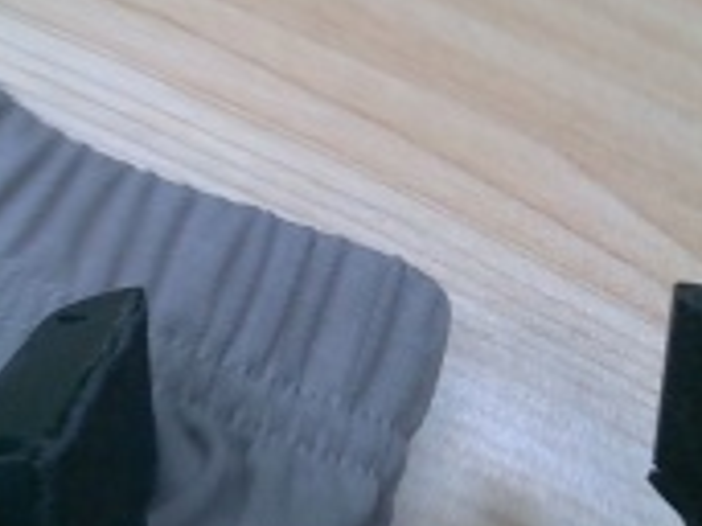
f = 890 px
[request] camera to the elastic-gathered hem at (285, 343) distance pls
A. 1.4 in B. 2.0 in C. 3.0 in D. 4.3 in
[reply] D. 4.3 in
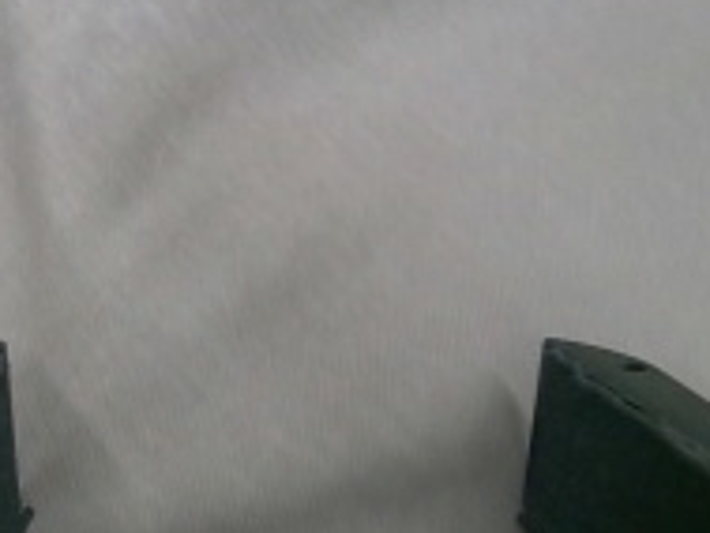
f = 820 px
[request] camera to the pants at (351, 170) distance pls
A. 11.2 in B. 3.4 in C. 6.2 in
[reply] C. 6.2 in
